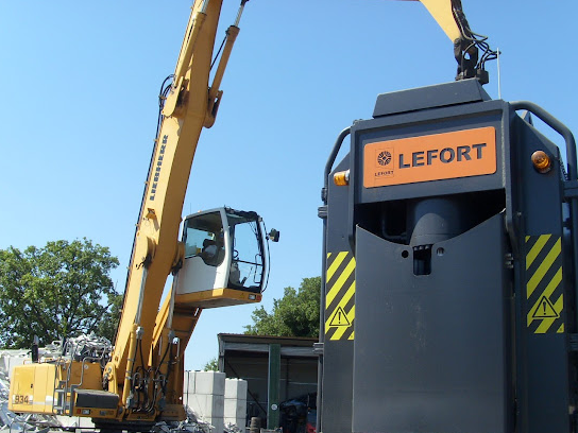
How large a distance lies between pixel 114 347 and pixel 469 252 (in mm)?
9367

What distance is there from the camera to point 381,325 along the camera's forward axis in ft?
12.3

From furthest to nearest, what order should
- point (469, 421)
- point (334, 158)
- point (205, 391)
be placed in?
point (205, 391)
point (334, 158)
point (469, 421)

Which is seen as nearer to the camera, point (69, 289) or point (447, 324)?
point (447, 324)

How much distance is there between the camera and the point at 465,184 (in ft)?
12.3

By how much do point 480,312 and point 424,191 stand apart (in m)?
0.71

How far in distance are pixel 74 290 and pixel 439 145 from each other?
38265mm

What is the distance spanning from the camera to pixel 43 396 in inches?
446

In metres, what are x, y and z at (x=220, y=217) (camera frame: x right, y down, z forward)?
(-1.11, 0.01, 11.93)

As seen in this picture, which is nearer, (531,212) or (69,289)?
(531,212)

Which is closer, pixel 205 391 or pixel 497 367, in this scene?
pixel 497 367

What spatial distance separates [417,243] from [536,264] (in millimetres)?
598

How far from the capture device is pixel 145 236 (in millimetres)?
12041

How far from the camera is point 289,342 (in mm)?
30070

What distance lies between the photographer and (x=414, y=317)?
3.67 metres

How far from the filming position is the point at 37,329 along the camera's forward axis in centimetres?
3878

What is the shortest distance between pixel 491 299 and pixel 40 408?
9540 mm

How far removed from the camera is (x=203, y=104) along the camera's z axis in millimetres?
12346

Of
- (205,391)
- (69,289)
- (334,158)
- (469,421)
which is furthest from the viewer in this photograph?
(69,289)

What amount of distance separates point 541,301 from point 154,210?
9094mm

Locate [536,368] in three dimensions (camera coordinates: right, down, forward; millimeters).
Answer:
(1191, 735, 3526)

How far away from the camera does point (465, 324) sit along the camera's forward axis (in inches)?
140

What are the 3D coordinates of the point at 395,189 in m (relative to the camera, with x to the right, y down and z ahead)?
(0.57, -0.14, 3.93)
